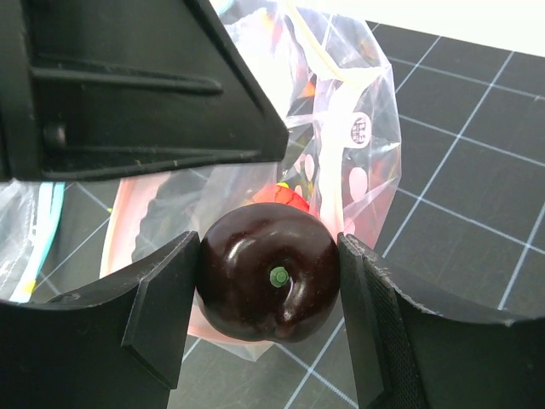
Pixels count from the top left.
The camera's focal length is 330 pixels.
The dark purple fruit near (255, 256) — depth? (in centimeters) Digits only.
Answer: 12.4
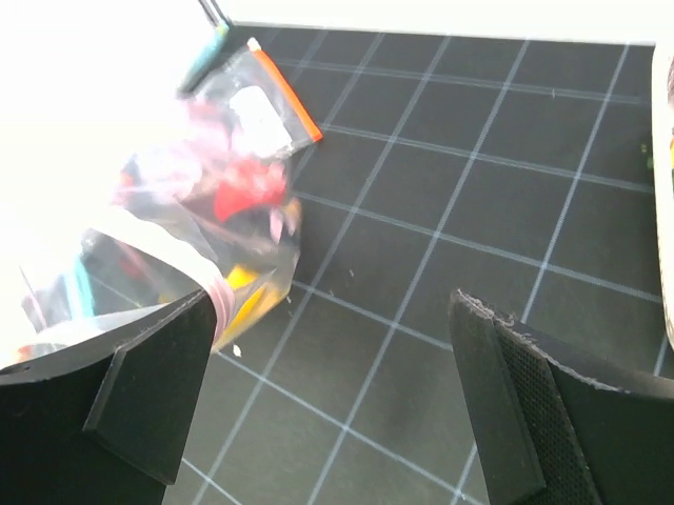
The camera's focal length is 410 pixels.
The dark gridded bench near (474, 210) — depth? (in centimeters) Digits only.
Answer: 43.8
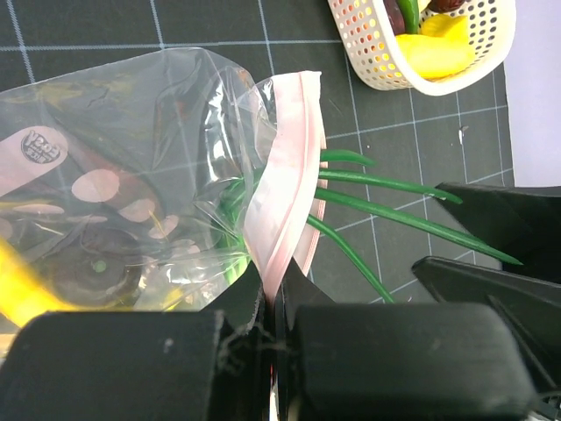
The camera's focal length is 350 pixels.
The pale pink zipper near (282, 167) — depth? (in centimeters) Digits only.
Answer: 11.3
